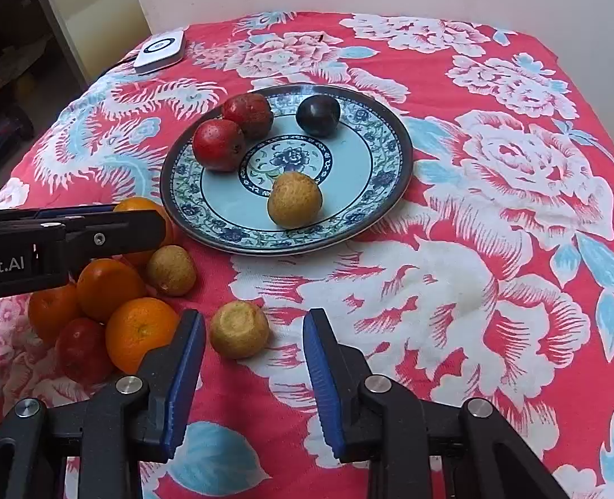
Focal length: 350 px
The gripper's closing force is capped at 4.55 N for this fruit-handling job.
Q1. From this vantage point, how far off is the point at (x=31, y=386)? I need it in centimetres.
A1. 13.0 cm.

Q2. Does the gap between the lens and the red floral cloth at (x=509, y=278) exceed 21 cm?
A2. No.

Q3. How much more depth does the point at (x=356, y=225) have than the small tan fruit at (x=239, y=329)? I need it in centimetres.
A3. 2.9 cm.

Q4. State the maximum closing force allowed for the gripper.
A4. The closing force is capped at 4.55 N.

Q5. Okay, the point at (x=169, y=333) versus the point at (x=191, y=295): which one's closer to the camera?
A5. The point at (x=169, y=333).

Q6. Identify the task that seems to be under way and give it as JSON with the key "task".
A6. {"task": "moving fruit from the table onto the plate"}

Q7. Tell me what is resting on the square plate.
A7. The plate is round, not square, and it holds two red round items, one dark one and one tan one.

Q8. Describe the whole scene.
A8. A table is covered with a red cloth printed with large white and pink flowers and pale blue leaves. A round plate with a decorated rim holds four round, fruit-like items, and more orange, red and tan ones sit on the cloth beside it. Black gripper fingers with blue inner surfaces reach in from the bottom, and another black mechanical part enters from the left.

